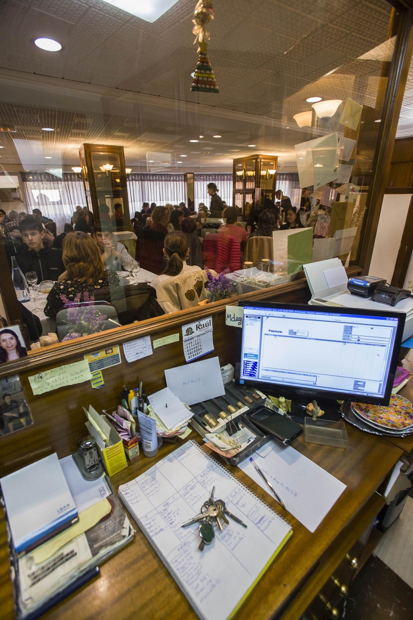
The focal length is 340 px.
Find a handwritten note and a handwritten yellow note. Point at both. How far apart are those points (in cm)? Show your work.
Handwritten note: pixel (297, 483), depth ≈ 68.9 cm
Handwritten yellow note: pixel (60, 377), depth ≈ 70.6 cm
Difference in the image plane ≈ 53.0 cm
Depth difference = 70.6 − 68.9 = 1.7 cm
Distance = √(difference in the image plane² + depth difference²) = √(53.0² + 1.7²) = 53.0 cm
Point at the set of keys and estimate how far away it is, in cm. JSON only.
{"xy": [211, 519], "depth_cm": 61.1}
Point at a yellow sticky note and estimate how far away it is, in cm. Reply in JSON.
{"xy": [73, 530], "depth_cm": 58.5}
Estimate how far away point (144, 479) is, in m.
0.687
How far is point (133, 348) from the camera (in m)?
0.791
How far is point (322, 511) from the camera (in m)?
0.638
